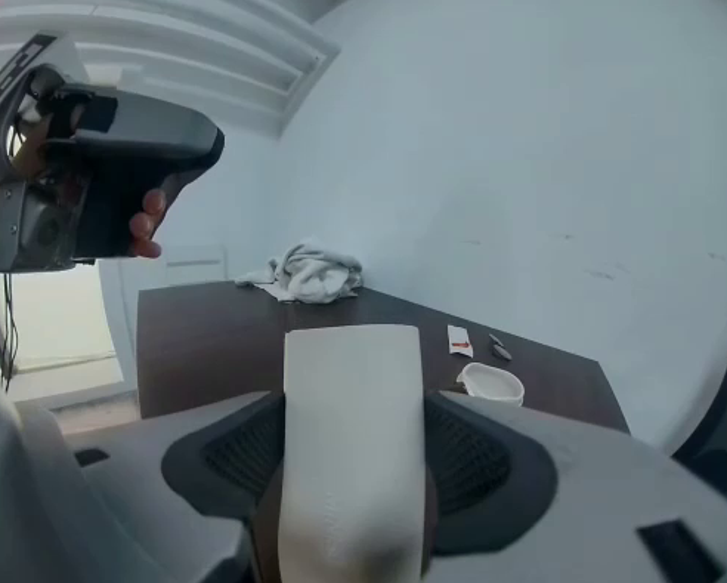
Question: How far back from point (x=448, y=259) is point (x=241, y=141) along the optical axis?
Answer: 48 cm

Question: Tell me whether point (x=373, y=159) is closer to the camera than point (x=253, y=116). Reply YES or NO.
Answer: YES

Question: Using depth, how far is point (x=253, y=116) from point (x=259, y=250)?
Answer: 102 cm

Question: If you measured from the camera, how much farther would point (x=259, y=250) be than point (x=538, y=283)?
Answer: 97 cm

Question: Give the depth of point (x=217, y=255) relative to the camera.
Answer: 132 cm

